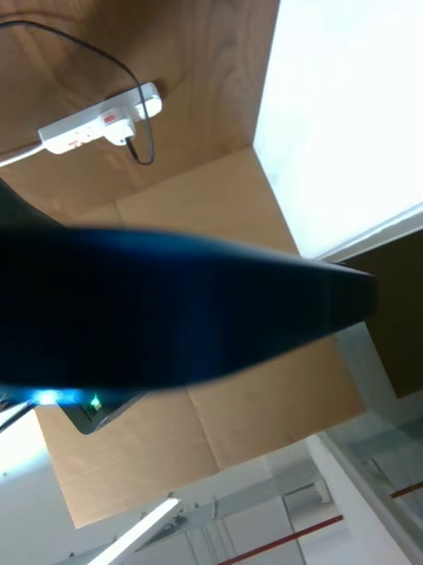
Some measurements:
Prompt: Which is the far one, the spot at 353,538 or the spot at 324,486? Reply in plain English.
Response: Of the spot at 353,538 and the spot at 324,486, the one farther from the camera is the spot at 324,486.

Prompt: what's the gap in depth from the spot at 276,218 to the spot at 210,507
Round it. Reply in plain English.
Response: From the camera, the spot at 210,507 is more distant than the spot at 276,218 by 2.2 m.

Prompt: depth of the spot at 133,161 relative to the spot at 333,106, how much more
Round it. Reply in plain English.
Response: Subtracting the depth of the spot at 333,106 from that of the spot at 133,161 gives 0.3 m.

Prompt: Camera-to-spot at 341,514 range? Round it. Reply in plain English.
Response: The estimated depth of the spot at 341,514 from the camera is 2.8 m.

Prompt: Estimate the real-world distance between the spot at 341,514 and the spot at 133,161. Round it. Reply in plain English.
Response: distance from the spot at 341,514 to the spot at 133,161 is roughly 3.0 m

